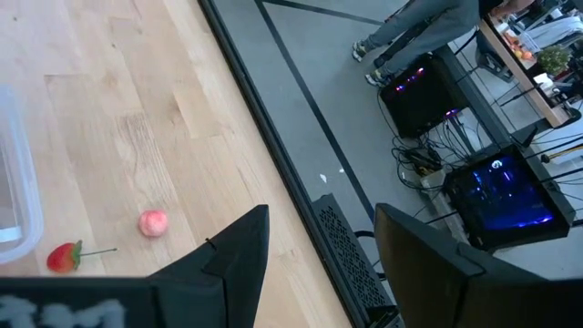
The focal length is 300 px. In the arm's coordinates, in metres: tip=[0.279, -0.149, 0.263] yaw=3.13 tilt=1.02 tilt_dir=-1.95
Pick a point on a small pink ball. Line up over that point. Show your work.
Small pink ball: pixel (152, 223)
Where the gripper would land: (170, 302)
Gap right in the picture ≈ -0.038 m
Gap up in the picture ≈ 0.073 m
Picture right, in the arm's axes = (cos(yaw), sin(yaw)) = (cos(3.13), sin(3.13)) = (-1.000, 0.012)
Picture up, in the arm's axes = (-sin(yaw), cos(yaw)) = (-0.012, -1.000)
Move = gap right × picture right + gap up × picture up = -0.038 × (-1.000, 0.012) + 0.073 × (-0.012, -1.000) = (0.037, -0.073) m
New position = tip + move = (0.279, -0.149) + (0.037, -0.073) = (0.316, -0.222) m
Length of the move = √(0.037² + (-0.073)²) = 0.082 m
Lined up before moving (within 0.02 m)? 0.082 ≥ 0.02, so no
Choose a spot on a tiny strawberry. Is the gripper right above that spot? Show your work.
Tiny strawberry: pixel (64, 260)
Where the gripper would land: (170, 302)
Gap right in the picture ≈ -0.103 m
Gap up in the picture ≈ 0.027 m
Picture right, in the arm's axes = (cos(yaw), sin(yaw)) = (cos(3.13), sin(3.13)) = (-1.000, 0.012)
Picture up, in the arm's axes = (-sin(yaw), cos(yaw)) = (-0.012, -1.000)
Move = gap right × picture right + gap up × picture up = -0.103 × (-1.000, 0.012) + 0.027 × (-0.012, -1.000) = (0.103, -0.028) m
New position = tip + move = (0.279, -0.149) + (0.103, -0.028) = (0.382, -0.177) m
Length of the move = √(0.103² + (-0.028)²) = 0.107 m
Lined up (within 0.02 m)? 0.107 ≥ 0.02, so no
